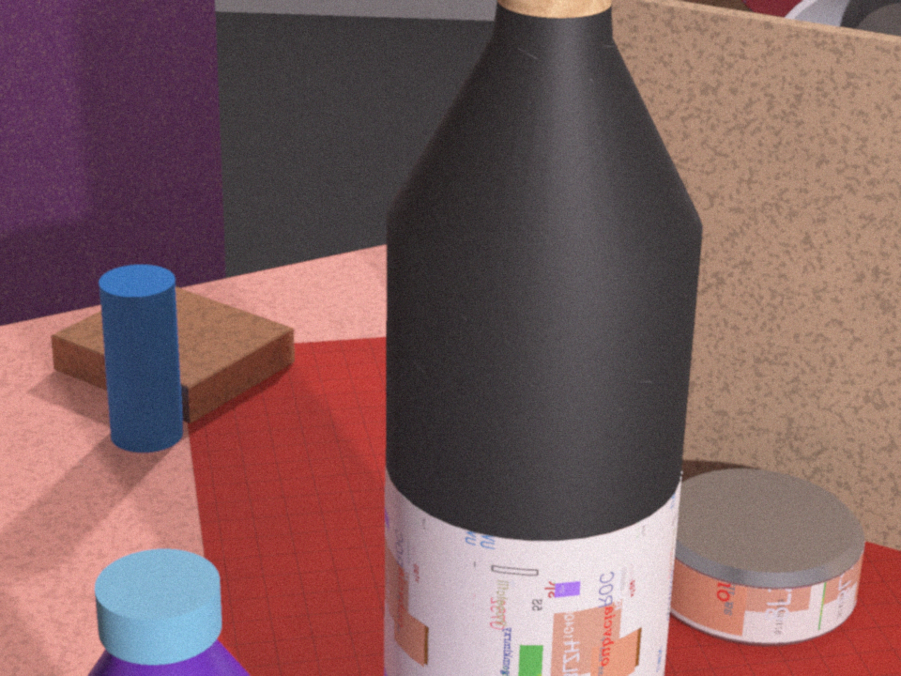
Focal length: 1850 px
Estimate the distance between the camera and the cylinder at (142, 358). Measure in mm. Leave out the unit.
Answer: 828
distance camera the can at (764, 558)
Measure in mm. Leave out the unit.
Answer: 720
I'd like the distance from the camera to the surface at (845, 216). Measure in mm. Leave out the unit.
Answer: 740
